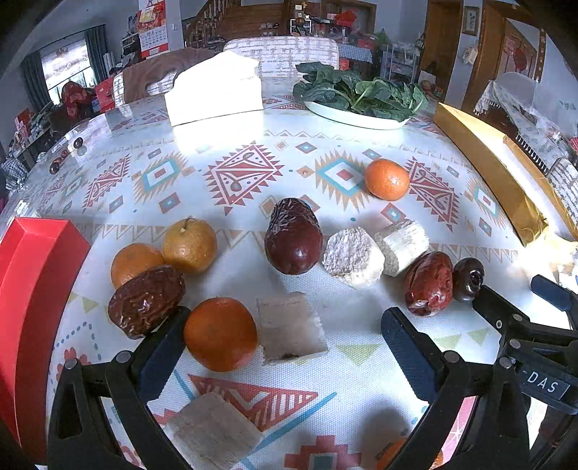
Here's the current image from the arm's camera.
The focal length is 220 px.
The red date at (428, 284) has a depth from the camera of 9.5 centimetres.
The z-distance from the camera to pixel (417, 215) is 16.1 centimetres.
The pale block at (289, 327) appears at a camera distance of 8.1 centimetres.
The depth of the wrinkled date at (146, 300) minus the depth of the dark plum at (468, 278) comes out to -2.1 centimetres.
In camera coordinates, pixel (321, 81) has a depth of 26.2 centimetres.
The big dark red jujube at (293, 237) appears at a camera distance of 11.1 centimetres.
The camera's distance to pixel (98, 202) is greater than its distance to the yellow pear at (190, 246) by 6.5 centimetres.
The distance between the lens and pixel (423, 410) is 7.8 centimetres.
